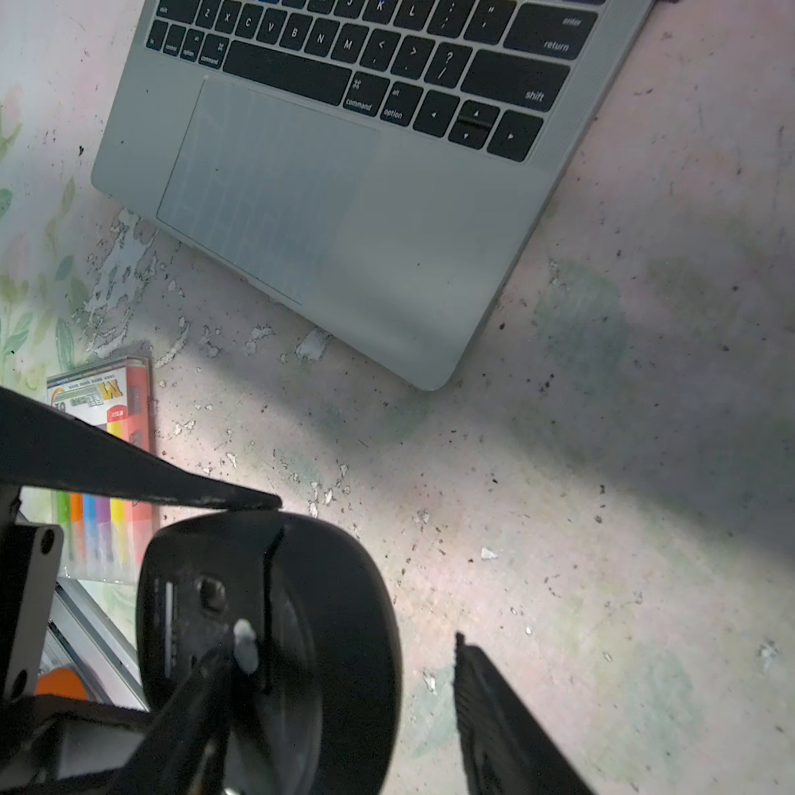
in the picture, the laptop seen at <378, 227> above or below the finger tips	above
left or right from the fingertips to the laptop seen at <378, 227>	right
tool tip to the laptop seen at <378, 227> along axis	16.6 centimetres
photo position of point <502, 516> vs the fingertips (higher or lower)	higher
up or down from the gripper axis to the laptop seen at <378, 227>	up
